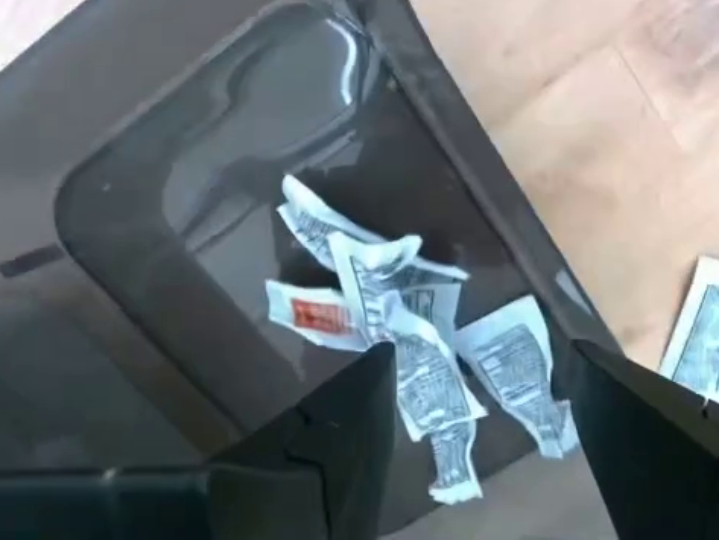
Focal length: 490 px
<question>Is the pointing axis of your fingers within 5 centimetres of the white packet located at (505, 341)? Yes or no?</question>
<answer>Yes.</answer>
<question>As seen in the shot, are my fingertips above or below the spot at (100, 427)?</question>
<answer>Above.</answer>
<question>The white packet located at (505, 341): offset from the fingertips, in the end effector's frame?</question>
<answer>1.4 centimetres to the right; 2.4 centimetres down; 5.3 centimetres forward.</answer>
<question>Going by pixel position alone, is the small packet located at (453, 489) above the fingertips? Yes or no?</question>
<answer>No.</answer>
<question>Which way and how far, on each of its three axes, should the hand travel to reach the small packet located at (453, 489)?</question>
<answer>0.3 centimetres to the left; 8.2 centimetres down; 4.6 centimetres forward.</answer>
